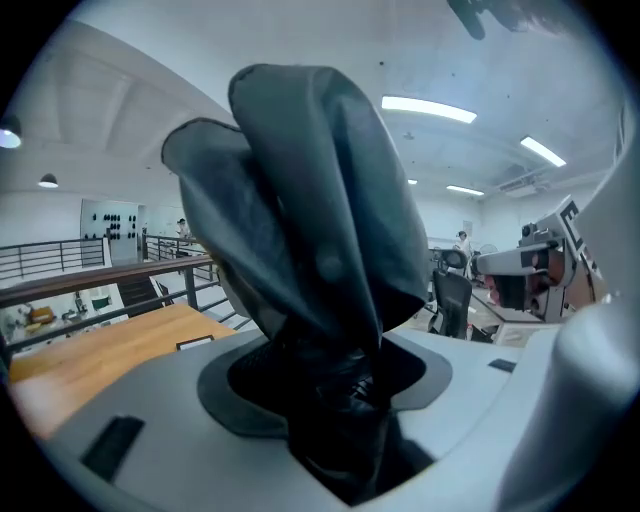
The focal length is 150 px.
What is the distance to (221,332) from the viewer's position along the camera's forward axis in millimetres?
551

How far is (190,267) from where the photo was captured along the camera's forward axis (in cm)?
86.9

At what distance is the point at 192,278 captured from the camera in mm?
902

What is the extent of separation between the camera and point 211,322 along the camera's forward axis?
0.604m

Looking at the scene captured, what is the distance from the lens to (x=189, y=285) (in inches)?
34.70

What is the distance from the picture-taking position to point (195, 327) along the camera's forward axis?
534 mm

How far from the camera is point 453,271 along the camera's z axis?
3.049ft

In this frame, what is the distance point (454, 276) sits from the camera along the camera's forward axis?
0.941 meters

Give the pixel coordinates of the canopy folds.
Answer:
(310, 220)
